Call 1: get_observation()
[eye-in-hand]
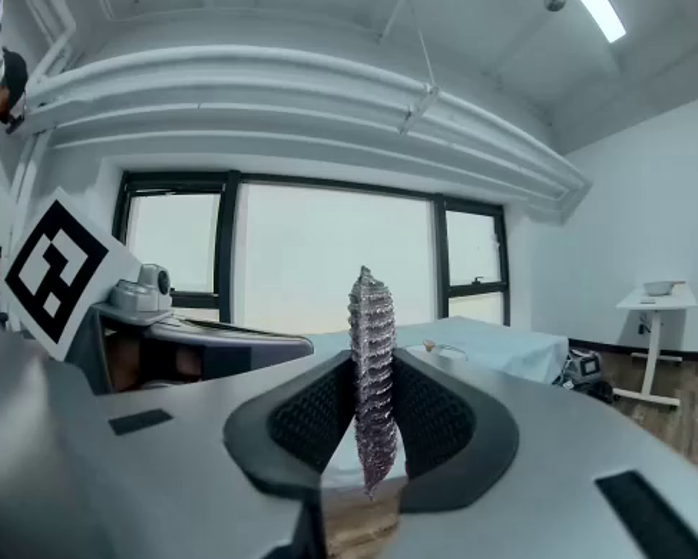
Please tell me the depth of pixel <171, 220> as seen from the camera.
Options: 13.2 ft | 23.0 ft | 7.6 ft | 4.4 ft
4.4 ft
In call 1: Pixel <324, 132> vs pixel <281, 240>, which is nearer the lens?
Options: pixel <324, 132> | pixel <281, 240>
pixel <324, 132>
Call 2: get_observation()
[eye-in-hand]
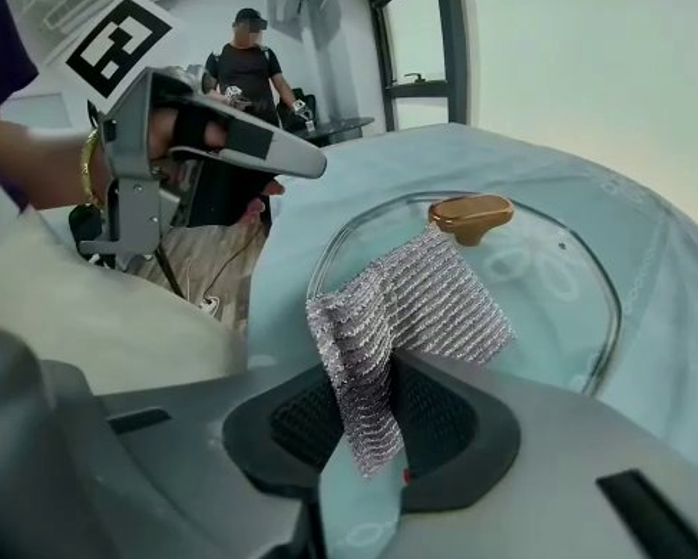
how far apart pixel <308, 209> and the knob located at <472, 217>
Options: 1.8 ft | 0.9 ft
0.9 ft
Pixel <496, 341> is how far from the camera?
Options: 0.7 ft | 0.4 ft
0.4 ft
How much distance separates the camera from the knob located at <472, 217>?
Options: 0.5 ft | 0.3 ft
0.5 ft
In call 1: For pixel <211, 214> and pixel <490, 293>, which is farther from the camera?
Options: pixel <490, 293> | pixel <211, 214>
pixel <490, 293>
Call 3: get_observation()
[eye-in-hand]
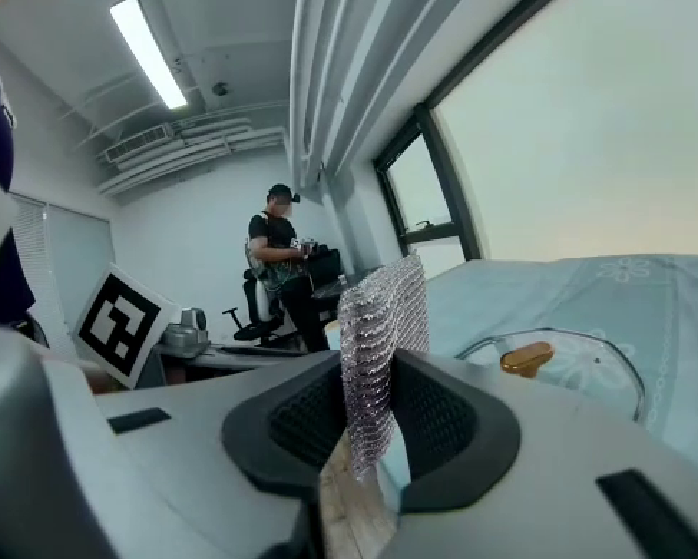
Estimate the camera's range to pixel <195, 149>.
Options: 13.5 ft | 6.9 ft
6.9 ft
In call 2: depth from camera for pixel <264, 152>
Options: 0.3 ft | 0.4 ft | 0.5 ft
0.4 ft
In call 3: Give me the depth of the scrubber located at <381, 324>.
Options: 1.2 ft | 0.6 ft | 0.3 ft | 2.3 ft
0.3 ft
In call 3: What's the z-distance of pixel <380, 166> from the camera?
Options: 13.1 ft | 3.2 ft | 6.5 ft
6.5 ft
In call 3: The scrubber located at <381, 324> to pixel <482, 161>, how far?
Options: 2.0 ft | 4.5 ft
4.5 ft
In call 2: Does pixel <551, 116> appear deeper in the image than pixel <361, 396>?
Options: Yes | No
Yes
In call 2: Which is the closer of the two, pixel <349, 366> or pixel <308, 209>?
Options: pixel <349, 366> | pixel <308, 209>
pixel <349, 366>
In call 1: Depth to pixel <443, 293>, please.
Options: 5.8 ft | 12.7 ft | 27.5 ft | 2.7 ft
5.8 ft
